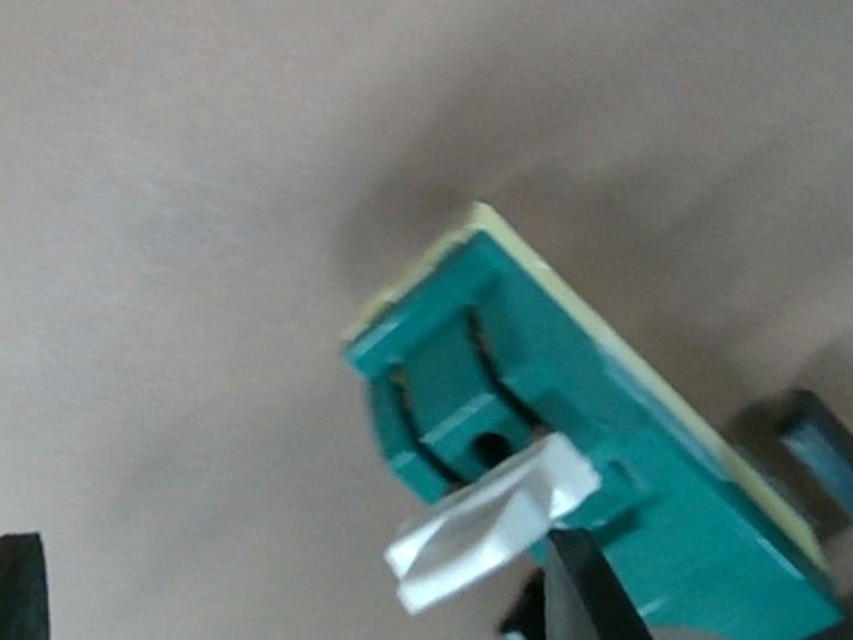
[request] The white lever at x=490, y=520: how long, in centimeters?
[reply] Probably 4.4 centimeters.
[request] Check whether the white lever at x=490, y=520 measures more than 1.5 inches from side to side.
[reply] no
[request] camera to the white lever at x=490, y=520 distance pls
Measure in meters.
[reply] Looks like 0.156 meters.
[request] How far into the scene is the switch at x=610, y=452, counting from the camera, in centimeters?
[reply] It's 16.5 centimeters away.
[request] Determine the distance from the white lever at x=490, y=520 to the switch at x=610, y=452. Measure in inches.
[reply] They're about 1.1 inches apart.
